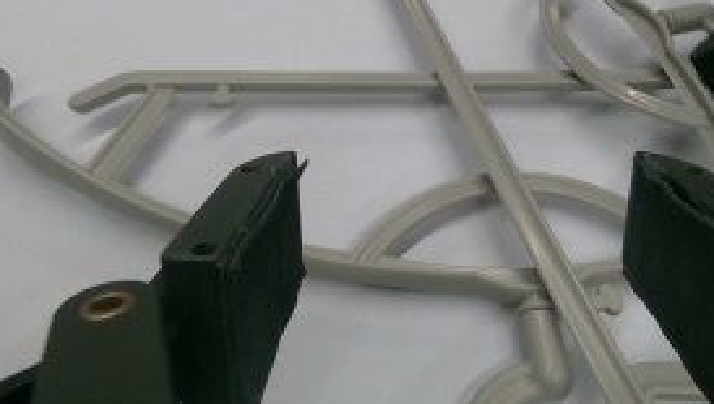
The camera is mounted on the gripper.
Query: Is pixel (110, 321) nearer the camera than pixel (188, 108), or is it the reverse?
Result: That would be pixel (110, 321).
Query: what is distance of pixel (548, 183) to the camera
Round it.
Result: 21 centimetres, roughly.
Query: Compute the depth of pixel (439, 319) in camera coordinates. Round it.
Result: Somewhere near 19 centimetres.
